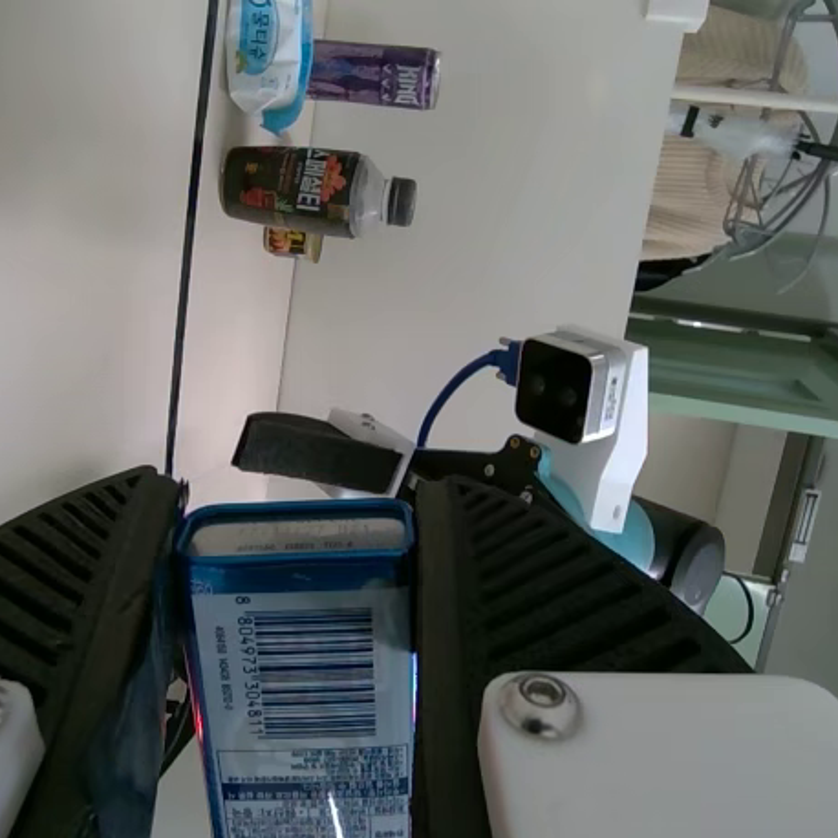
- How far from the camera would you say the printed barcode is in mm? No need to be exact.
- 110mm
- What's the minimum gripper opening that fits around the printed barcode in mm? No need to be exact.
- 18mm
